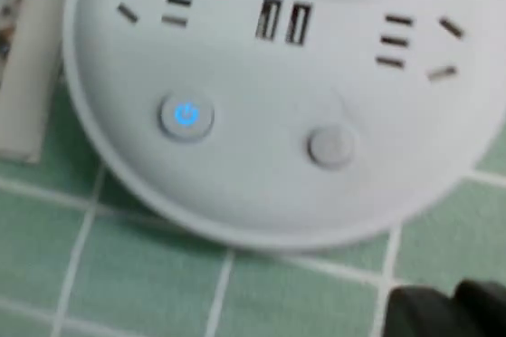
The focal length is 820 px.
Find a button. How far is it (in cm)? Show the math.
Pixel: (186, 109)
Edges: (160, 116), (213, 116)
Size in the image = 213 - 160 = 53 px
Actual size ≈ 1.5 cm
Distance from the camera = focal length · actual size / size in the image = 820 · 1.5 / 53 = 23.2 cm
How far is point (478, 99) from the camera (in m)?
0.232
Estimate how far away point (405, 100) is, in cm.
23.3
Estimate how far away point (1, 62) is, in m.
0.274
